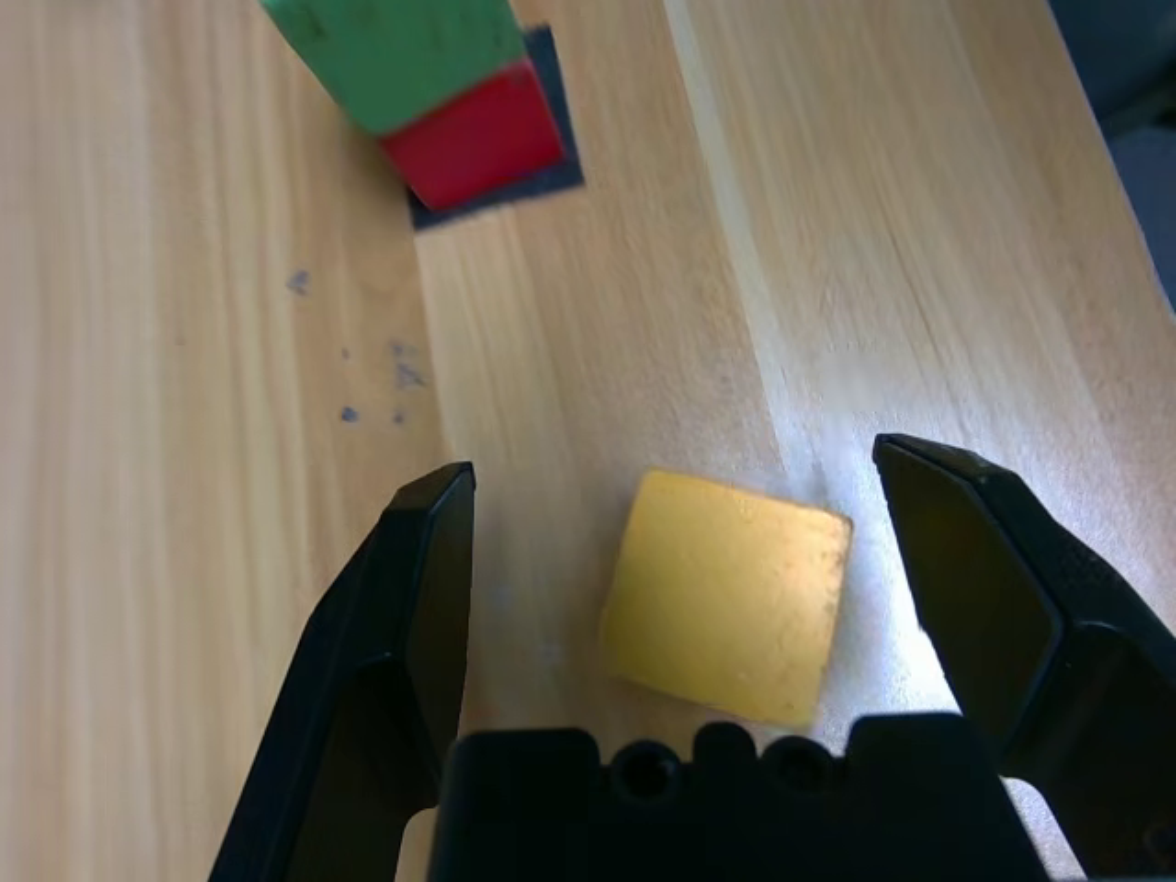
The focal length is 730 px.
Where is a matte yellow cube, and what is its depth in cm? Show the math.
Pixel: (724, 594)
Endpoints: (614, 570), (835, 627)
Span in the image = √((835 − 614)² + (627 − 570)²) = 228 px
Real span ≈ 4.0 cm
Depth = focal length × real span ÷ span in the image = 730 × 4.0 ÷ 228 = 12.8 cm
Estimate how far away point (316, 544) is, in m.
0.19
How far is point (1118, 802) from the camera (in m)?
0.07
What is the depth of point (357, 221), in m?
0.21
